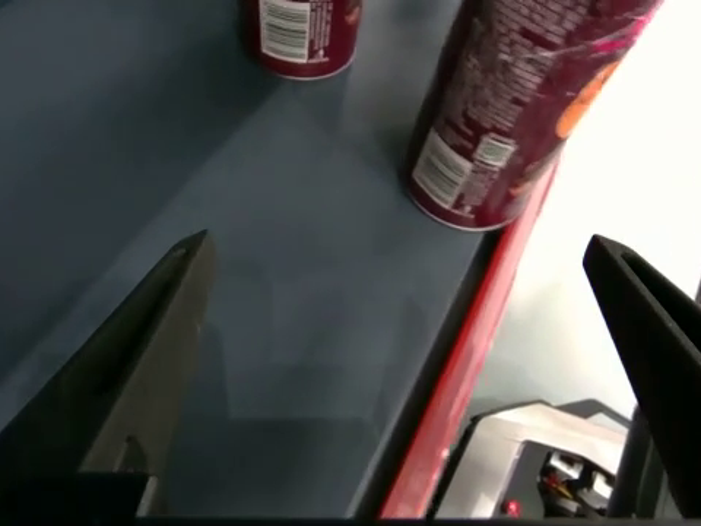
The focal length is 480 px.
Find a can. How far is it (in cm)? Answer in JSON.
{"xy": [535, 51], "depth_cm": 15.4}
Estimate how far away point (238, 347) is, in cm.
19.4
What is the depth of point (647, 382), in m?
0.097
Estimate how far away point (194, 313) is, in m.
0.110
